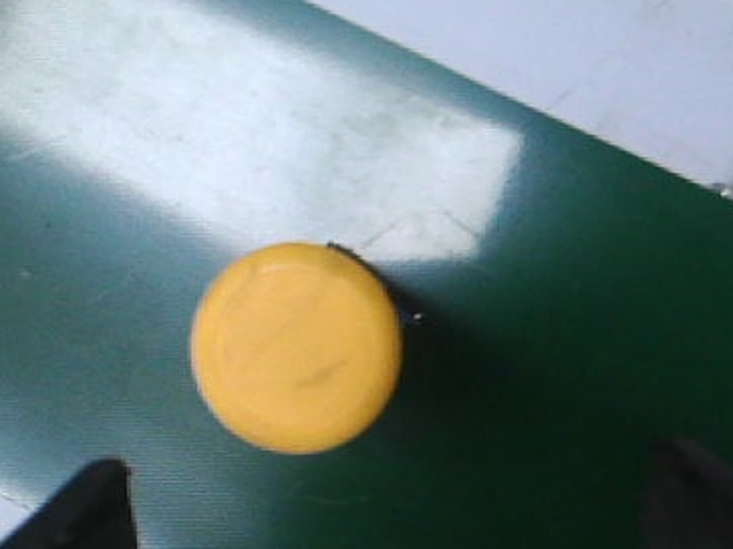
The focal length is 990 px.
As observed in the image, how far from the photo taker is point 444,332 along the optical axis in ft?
0.803

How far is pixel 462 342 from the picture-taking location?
0.244 meters

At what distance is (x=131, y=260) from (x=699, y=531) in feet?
0.594

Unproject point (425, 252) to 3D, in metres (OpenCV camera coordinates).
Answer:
(0.015, -0.006, 0.246)

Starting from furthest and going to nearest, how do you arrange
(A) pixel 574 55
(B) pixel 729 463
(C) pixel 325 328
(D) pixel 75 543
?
(A) pixel 574 55, (B) pixel 729 463, (C) pixel 325 328, (D) pixel 75 543

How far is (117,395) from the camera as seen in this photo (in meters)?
0.250

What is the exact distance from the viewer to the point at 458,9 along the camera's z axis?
31.8cm

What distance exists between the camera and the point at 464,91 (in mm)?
246

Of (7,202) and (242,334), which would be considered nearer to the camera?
(242,334)

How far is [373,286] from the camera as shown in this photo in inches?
6.17

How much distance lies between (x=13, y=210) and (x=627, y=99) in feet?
0.611

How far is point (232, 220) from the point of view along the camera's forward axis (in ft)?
0.817

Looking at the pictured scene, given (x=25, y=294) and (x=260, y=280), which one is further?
(x=25, y=294)

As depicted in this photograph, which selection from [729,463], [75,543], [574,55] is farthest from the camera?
[574,55]

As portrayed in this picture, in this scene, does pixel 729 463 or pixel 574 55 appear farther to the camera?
pixel 574 55

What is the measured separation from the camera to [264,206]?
24.9cm

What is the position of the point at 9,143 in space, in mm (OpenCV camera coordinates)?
(-91, -33, 255)

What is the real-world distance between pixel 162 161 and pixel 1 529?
5.81 inches

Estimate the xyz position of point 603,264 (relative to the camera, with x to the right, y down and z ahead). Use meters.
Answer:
(0.058, -0.002, 0.242)

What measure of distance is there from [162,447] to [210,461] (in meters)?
0.013

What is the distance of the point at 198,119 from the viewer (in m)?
0.251
